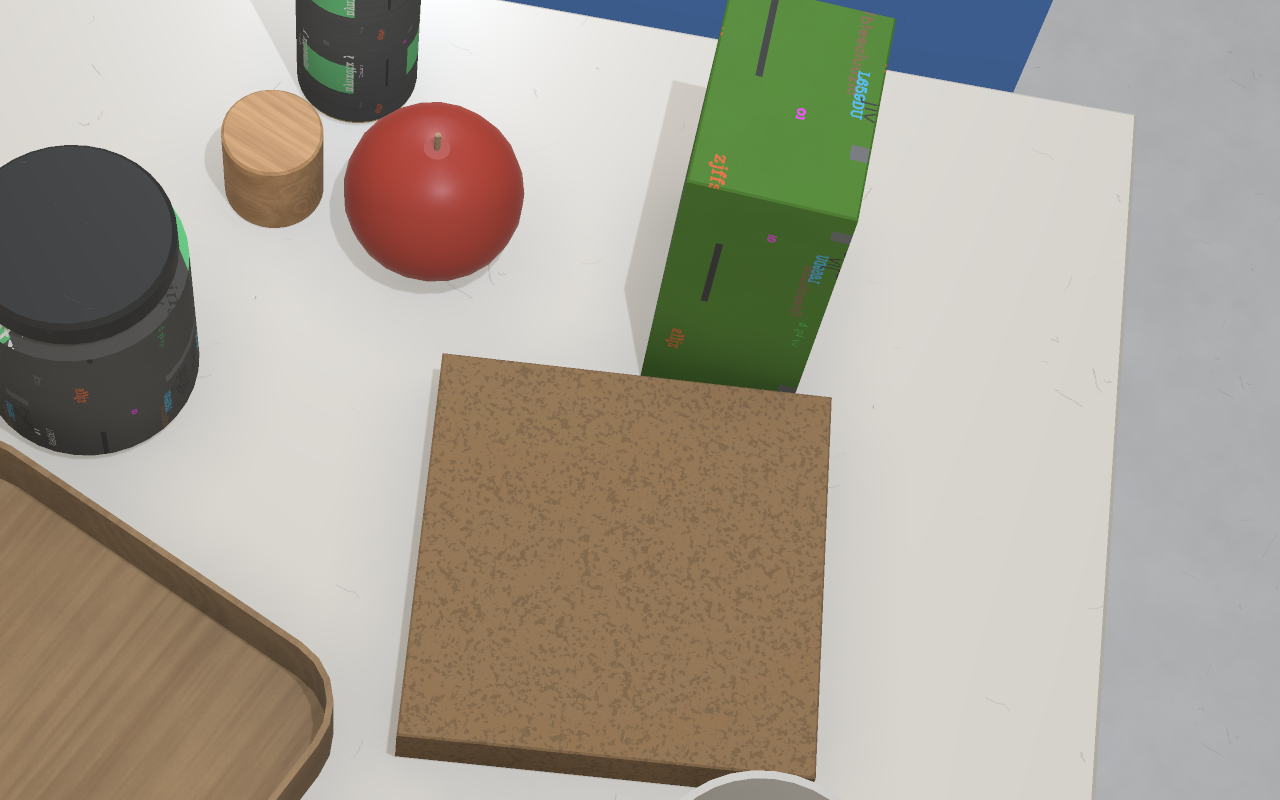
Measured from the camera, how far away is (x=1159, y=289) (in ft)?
6.722

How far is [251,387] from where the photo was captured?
106.8 cm

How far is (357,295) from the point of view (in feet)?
3.585

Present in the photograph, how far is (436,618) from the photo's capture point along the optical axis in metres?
1.003

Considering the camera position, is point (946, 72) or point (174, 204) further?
point (946, 72)

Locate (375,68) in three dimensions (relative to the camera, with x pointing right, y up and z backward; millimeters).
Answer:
(-113, 141, -1090)

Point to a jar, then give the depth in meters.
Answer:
(92, 302), 0.955 meters

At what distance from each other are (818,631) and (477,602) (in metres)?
0.136

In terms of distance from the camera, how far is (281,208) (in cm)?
108.8

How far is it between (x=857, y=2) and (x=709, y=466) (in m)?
0.589

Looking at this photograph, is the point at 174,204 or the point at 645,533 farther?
the point at 174,204

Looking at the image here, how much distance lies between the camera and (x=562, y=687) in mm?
996

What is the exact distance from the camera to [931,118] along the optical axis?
1.165 meters

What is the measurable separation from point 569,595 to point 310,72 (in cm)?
26.4

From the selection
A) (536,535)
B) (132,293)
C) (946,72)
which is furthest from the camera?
(946,72)

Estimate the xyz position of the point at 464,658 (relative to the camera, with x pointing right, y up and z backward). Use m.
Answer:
(-0.068, -0.101, -0.997)

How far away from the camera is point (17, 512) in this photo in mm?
1029

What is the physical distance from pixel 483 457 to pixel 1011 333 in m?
0.247
